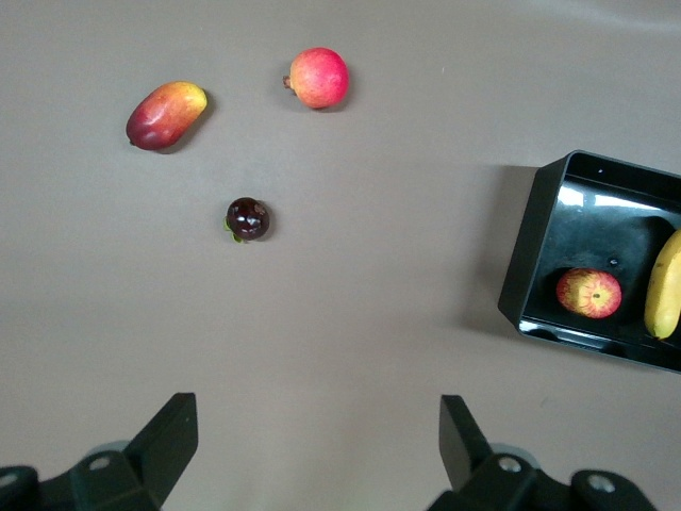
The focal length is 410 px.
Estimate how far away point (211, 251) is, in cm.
62.5
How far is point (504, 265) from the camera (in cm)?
62.0
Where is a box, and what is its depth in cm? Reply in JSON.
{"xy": [599, 212], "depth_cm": 60.8}
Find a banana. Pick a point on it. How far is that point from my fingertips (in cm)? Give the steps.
Where the fingertips would meet: pixel (318, 416), depth ≈ 16.4 cm
Banana: pixel (663, 297), depth ≈ 57.2 cm
Forward = object depth − fingertip depth = 57.2 − 16.4 = 40.8 cm
Right of the fingertips ≈ 45.8 cm
Down from the fingertips ≈ -1.0 cm
Straight-line distance = √(forward² + right² + down²) = √(40.8² + 45.8² + (-1.0)²) = 61.3 cm
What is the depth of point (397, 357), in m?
0.639
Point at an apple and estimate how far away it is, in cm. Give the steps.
Location: (587, 292)
Opposite edges: (584, 315), (594, 269)
Apparent size = √((594 − 584)² + (315 − 269)²) = 47 px
Actual size ≈ 6.4 cm
Distance from the camera = focal length × actual size ÷ apparent size = 410 × 6.4 ÷ 47 = 55.8 cm
